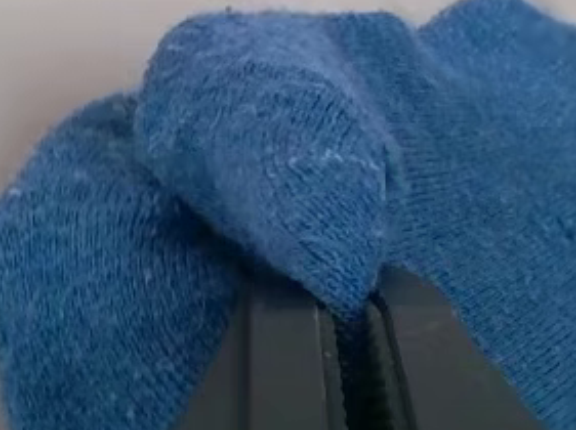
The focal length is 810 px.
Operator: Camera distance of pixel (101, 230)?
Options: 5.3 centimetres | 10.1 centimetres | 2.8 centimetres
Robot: 10.1 centimetres
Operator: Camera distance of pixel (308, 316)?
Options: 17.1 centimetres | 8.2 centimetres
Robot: 8.2 centimetres
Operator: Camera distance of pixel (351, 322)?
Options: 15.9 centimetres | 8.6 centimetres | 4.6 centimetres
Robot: 8.6 centimetres
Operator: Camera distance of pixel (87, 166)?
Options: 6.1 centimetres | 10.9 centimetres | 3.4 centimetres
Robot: 10.9 centimetres
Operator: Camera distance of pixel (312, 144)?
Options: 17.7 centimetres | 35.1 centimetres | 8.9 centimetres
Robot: 8.9 centimetres
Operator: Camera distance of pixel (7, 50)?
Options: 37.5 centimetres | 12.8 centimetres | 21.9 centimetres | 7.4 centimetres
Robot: 12.8 centimetres
